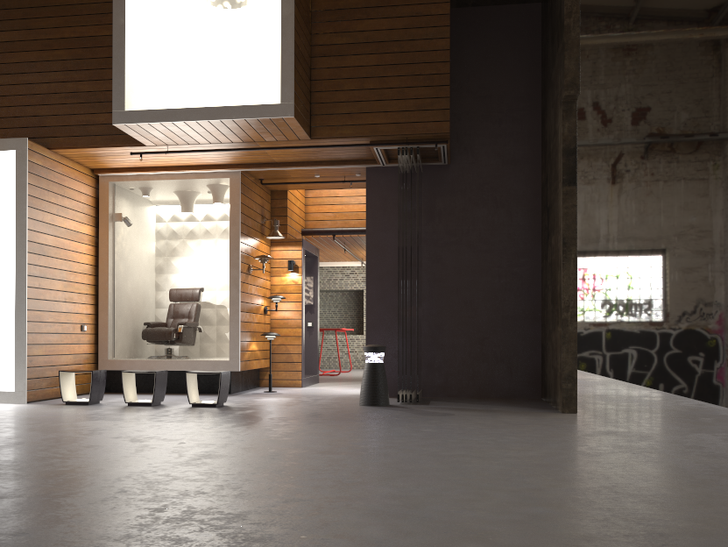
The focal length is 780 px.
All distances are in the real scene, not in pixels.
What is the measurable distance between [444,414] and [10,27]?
7.08m

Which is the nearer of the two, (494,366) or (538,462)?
(538,462)

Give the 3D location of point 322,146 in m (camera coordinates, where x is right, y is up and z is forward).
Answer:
(-0.48, 1.47, 9.16)

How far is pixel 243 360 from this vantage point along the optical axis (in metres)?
10.5

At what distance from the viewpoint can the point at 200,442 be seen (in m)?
5.55

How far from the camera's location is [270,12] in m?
10.1

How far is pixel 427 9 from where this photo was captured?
9.07m

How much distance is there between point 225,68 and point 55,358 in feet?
13.9

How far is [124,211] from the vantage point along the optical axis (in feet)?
36.7

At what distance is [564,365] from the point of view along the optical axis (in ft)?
26.2

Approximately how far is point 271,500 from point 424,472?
43.7 inches

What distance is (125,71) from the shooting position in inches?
334

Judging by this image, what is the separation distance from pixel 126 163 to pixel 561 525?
853 centimetres

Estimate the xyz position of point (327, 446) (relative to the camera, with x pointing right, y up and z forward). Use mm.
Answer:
(-258, -1214, 5366)

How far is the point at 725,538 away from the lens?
9.61ft

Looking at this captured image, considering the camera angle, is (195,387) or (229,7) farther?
(229,7)

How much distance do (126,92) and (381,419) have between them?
4.48 metres

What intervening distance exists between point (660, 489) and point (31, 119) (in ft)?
27.8

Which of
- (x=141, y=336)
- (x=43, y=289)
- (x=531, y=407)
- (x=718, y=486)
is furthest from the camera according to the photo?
(x=141, y=336)

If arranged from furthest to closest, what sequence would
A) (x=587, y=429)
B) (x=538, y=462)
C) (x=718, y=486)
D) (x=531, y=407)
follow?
(x=531, y=407) > (x=587, y=429) > (x=538, y=462) > (x=718, y=486)

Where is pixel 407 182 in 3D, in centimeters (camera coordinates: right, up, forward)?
(51, 107, 932)

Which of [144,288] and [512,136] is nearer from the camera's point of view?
[512,136]

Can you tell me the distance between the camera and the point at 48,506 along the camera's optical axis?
11.1 ft
